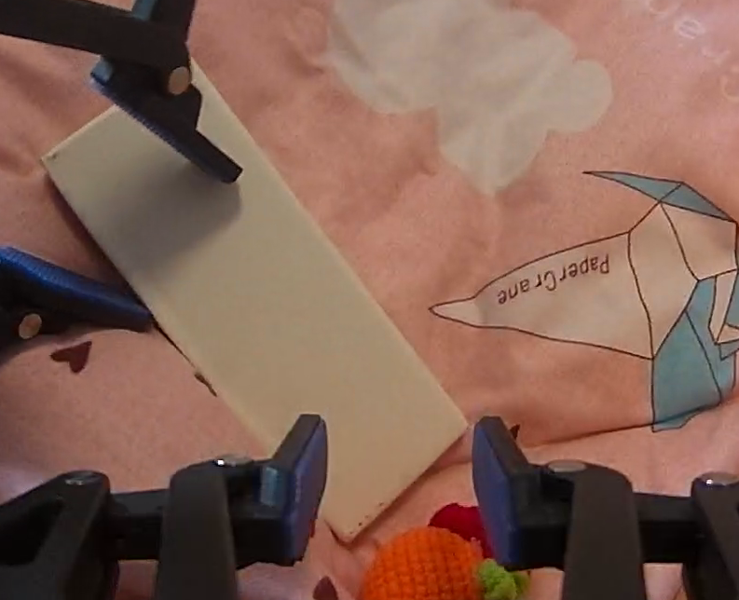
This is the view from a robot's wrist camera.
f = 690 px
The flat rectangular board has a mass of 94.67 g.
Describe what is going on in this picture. A pale, flat rectangular board lies at an angle on wrinkled pink fabric printed with a cloud shape and a folded-paper bird. Dark gripper fingers with blue pads reach in from the left and the bottom. Part of an orange crocheted item with a green piece shows at the bottom edge, next to something red.
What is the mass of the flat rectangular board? The board has a mass of 94.67 g.
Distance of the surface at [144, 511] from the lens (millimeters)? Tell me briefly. It's about 90 mm away.
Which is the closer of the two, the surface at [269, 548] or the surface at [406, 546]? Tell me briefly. The surface at [269, 548] is in front.
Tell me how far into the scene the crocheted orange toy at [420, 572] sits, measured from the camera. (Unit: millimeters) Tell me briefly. Around 178 mm.
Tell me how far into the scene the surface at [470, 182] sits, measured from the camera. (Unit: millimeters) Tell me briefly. About 262 mm.
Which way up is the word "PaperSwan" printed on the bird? It says "PaperCrane", and it's upside down.
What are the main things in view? Pale board, printed pink fabric, gripper fingers, orange crocheted item
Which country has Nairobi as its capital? Kenya
